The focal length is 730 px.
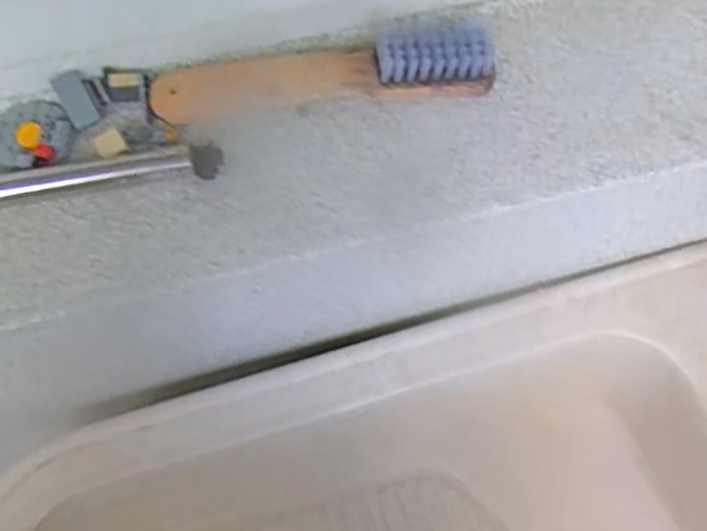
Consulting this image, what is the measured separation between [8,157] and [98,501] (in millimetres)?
243

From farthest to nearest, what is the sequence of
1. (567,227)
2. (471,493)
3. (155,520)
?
(471,493) > (155,520) > (567,227)

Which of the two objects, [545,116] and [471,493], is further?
[471,493]

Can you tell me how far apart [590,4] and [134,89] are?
29.3 cm

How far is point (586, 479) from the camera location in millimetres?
600

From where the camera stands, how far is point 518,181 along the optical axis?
1.418 feet

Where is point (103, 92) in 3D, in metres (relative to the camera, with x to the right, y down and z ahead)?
(-0.150, -0.103, 0.438)

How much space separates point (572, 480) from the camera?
1.968 ft

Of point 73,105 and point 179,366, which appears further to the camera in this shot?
point 179,366

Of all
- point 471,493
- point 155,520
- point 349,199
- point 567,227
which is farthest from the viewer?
point 471,493

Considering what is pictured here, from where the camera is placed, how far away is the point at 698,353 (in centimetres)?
52.1

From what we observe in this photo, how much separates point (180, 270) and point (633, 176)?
269 mm

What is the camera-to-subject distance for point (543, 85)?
455mm

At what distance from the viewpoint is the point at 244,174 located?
0.43 m

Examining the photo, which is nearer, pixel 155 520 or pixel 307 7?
pixel 307 7

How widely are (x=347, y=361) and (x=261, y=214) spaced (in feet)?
0.50

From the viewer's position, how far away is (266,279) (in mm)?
435

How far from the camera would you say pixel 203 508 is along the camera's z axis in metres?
0.54

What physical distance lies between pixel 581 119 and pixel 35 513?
1.418 feet

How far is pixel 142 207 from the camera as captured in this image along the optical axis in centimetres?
42.4

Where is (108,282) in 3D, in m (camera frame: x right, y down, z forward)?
(-0.135, 0.009, 0.403)

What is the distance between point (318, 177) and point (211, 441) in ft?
0.68

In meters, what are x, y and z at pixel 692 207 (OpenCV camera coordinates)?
(0.231, -0.040, 0.500)
